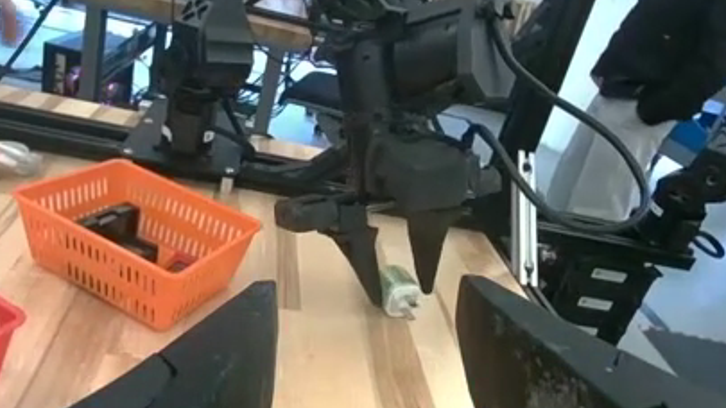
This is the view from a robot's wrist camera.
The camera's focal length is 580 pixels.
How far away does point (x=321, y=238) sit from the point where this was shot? 58.5 centimetres
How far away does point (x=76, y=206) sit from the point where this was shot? 44.8 centimetres
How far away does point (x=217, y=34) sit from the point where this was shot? 55.4 centimetres
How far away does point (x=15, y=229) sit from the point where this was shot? 45.2 centimetres
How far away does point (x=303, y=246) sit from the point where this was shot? 55.9 centimetres
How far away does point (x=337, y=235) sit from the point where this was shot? 43.7 centimetres
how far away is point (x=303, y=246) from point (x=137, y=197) 16.2 centimetres
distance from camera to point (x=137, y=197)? 48.4 centimetres
